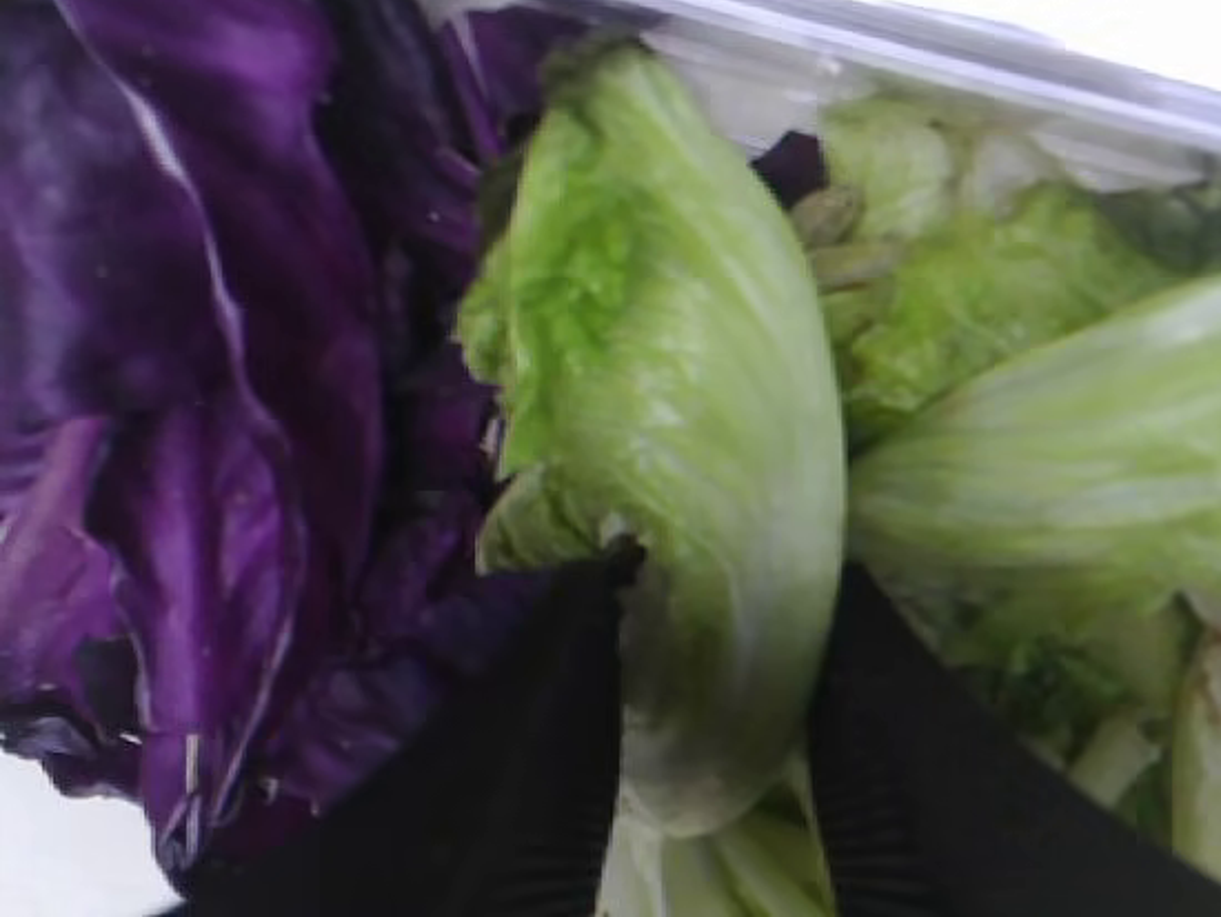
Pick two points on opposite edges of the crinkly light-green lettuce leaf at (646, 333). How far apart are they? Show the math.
True size ≈ 8.5 cm
Edge pixels: (622, 48), (690, 835)
Size in the image = sqrt((690 - 622)^2 + (835 - 48)^2) = 790 px
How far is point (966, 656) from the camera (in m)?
0.118
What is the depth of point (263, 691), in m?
0.128
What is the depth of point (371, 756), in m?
0.136
